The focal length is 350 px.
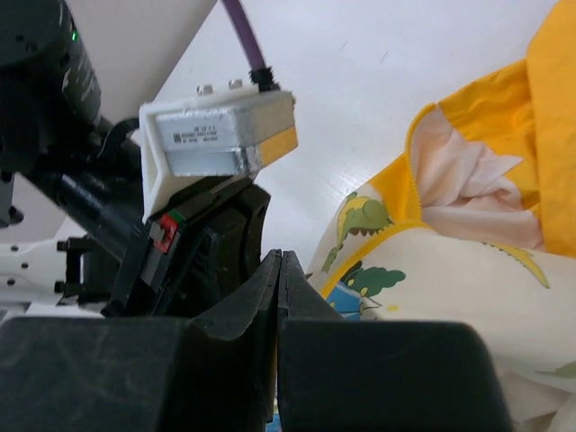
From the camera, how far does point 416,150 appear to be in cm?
32.0

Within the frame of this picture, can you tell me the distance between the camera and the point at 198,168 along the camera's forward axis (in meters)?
0.13

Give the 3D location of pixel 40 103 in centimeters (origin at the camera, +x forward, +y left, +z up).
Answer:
(14.1, 10.3, 4.5)

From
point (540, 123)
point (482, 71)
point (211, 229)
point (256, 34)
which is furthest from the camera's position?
point (256, 34)

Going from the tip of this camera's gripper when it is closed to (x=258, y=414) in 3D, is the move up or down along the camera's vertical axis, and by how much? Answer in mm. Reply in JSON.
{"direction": "down", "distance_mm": 22}

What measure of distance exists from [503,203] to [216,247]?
0.26 m

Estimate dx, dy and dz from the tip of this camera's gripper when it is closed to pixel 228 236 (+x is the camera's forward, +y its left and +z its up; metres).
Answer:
(0.014, 0.025, 0.009)

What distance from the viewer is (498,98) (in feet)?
1.09

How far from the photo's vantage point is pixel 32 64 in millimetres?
128

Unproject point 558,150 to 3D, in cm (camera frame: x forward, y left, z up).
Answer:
(28.6, -21.5, 5.1)

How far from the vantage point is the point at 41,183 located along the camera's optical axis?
0.610ft

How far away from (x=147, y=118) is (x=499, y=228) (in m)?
0.29

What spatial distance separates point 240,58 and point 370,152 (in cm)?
29.7

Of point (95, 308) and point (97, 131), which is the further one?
point (95, 308)

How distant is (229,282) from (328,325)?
15.6cm

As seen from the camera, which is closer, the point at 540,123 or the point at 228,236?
the point at 228,236

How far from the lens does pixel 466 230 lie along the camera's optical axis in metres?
0.31

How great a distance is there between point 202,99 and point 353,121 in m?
0.34

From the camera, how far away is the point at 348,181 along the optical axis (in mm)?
421

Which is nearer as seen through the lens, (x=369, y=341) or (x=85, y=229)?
(x=369, y=341)

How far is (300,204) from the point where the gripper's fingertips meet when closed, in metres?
0.30

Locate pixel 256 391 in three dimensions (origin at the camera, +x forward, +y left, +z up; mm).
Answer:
(62, 7, -31)

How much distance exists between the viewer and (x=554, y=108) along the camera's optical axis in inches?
11.43

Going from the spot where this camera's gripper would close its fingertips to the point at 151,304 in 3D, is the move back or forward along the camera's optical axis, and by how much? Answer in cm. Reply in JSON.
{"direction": "forward", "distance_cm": 4.5}

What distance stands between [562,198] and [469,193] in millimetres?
68

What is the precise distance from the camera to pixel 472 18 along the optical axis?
0.40 meters

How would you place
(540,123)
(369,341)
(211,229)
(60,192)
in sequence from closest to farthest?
(369,341) → (211,229) → (60,192) → (540,123)
